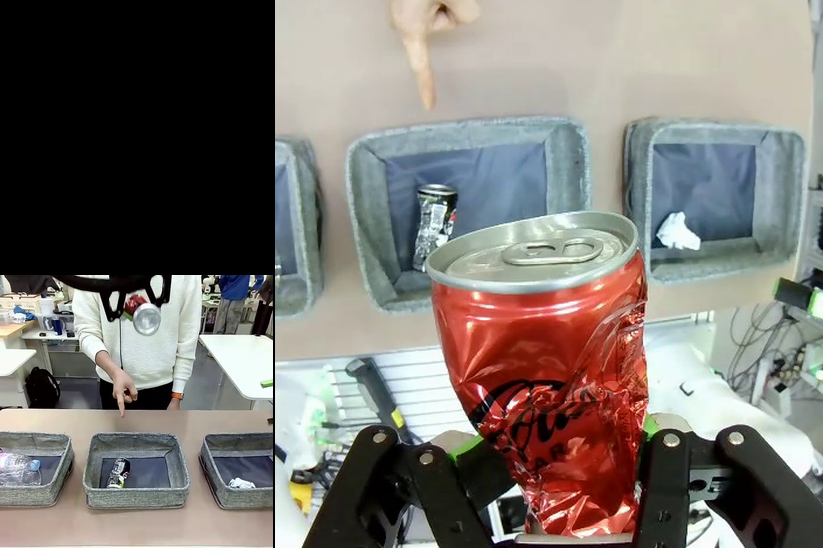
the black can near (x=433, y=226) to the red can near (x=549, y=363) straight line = 17.9in
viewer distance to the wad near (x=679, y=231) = 24.0in
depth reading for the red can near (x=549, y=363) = 3.6in
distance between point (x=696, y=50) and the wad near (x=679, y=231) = 11.2in
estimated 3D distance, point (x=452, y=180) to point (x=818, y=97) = 74.0in
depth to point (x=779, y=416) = 79.4in
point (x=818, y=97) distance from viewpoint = 62.6in
